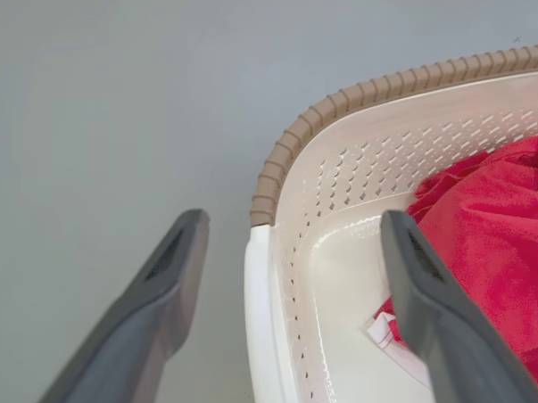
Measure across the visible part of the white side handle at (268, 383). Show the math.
Actual size ≈ 1.5 cm
Edges: (253, 386), (295, 379)
Size in the image = √((295 − 253)² + (386 − 379)²) = 43 px
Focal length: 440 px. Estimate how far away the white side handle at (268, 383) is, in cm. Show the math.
Depth = focal length × actual size / size in the image = 440 × 1.5 / 43 = 15.3 cm
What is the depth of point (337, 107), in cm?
19.2
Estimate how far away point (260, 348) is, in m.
0.152
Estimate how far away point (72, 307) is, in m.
0.301
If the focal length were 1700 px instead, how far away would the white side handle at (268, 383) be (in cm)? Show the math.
Depth = focal length × actual size / size in the image = 1700 × 1.5 / 43 = 59.3 cm
